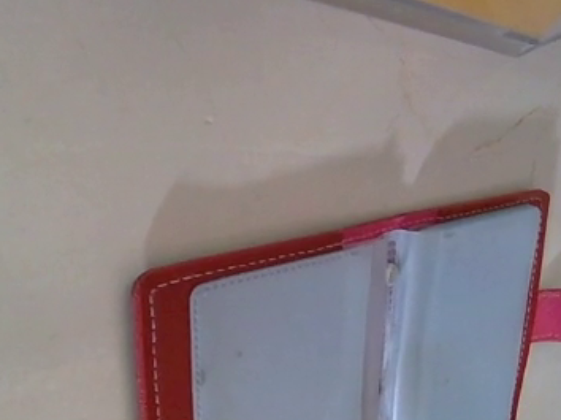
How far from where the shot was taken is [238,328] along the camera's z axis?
0.447ft

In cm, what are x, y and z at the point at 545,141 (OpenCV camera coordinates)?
(9.0, -2.3, 22.0)

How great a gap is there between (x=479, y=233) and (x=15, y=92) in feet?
0.453

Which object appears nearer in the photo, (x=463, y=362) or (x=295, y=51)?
(x=295, y=51)

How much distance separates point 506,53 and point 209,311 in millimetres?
124

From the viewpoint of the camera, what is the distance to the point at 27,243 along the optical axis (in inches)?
4.35

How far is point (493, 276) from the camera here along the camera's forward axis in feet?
0.659

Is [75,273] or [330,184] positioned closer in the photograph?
[75,273]

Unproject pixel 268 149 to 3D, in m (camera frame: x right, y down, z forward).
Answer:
(-0.003, -0.013, 0.143)

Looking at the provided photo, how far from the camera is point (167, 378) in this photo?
0.128 m

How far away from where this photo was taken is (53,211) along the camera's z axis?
11.3 centimetres

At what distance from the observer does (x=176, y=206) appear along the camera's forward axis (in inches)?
5.12

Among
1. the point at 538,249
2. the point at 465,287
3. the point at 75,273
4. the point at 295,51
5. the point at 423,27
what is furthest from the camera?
the point at 538,249

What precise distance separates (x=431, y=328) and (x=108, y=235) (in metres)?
0.105

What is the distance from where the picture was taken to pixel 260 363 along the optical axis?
142 millimetres

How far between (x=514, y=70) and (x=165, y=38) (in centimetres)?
12.2

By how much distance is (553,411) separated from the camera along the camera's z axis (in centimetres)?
27.1

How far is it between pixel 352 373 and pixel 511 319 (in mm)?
77

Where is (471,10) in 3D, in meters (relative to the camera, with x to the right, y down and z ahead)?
(0.049, -0.051, 0.168)

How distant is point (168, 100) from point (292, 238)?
4.7 centimetres

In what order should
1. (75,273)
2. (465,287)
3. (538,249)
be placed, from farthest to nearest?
(538,249)
(465,287)
(75,273)

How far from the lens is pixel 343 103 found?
0.510 ft

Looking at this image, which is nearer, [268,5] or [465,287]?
[268,5]
